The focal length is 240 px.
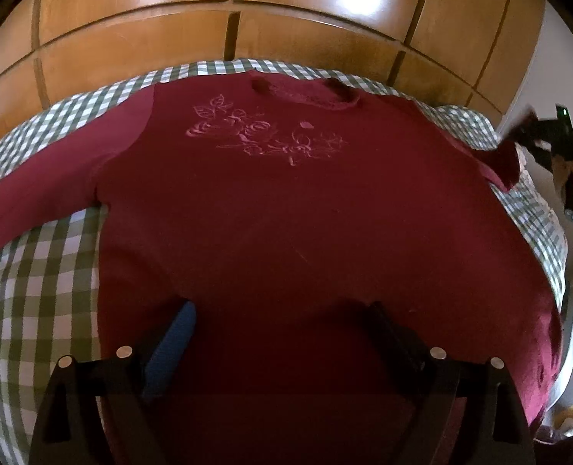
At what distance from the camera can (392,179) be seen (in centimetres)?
18.1

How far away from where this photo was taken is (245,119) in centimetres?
19.1

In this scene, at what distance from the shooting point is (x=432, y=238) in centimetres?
14.9

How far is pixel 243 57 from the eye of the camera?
0.34 meters

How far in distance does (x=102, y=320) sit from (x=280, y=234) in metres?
0.10

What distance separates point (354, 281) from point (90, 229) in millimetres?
163

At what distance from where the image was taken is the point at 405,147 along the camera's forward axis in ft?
0.72

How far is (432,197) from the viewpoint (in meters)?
0.18

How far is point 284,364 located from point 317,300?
0.03 metres

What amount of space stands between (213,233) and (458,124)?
0.68 m

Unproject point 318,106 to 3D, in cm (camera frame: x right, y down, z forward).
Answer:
(3.6, -14.0, 23.6)

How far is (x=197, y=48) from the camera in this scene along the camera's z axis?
0.961ft

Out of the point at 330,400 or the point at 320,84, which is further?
the point at 320,84

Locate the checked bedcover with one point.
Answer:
(32,293)

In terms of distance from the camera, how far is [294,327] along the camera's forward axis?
0.10 m

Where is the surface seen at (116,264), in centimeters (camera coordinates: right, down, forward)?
(-8.9, 1.6, 10.1)

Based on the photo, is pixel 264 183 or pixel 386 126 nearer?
pixel 264 183

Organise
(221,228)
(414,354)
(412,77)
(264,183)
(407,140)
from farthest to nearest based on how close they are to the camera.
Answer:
1. (412,77)
2. (407,140)
3. (264,183)
4. (221,228)
5. (414,354)
